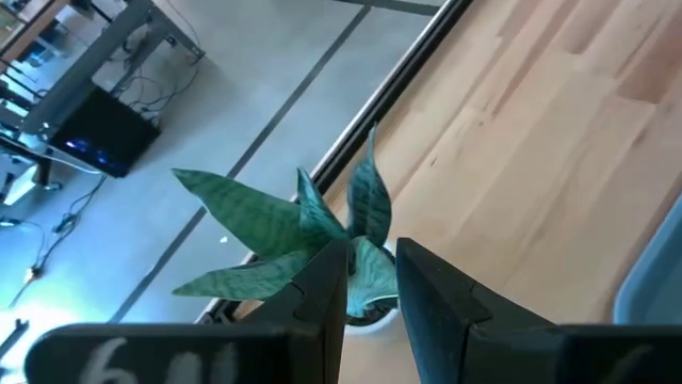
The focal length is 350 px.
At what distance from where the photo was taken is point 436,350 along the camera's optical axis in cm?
7.3

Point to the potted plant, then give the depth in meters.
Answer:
(309, 230), 0.258 meters

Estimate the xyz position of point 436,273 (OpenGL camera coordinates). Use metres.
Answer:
(0.021, -0.018, -0.080)

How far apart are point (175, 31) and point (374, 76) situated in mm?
1836

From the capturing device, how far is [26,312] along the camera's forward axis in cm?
222.9

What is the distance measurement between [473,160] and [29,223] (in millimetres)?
3620

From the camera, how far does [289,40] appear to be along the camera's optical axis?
2.306 metres

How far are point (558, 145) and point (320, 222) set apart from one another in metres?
0.293

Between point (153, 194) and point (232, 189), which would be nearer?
point (232, 189)

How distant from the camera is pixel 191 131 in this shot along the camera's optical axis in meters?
2.340

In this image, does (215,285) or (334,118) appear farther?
(334,118)

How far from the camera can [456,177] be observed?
1.346 ft

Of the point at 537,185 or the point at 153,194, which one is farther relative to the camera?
the point at 153,194

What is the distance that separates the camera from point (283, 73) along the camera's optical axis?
7.090 ft

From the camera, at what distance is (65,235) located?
8.105ft

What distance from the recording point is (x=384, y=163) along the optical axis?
0.465m

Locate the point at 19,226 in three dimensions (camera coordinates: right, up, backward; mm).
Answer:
(-2686, -259, -2830)

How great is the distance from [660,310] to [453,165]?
0.228 m
